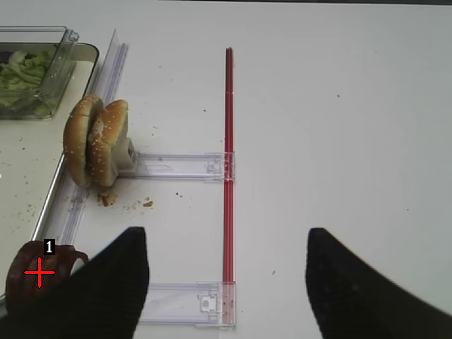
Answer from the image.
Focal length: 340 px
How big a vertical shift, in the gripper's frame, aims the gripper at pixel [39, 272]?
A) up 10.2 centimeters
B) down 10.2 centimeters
B) down 10.2 centimeters
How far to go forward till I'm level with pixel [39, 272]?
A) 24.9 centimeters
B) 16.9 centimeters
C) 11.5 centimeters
C) 11.5 centimeters
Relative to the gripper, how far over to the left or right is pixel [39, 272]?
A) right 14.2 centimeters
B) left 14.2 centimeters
B) left 14.2 centimeters
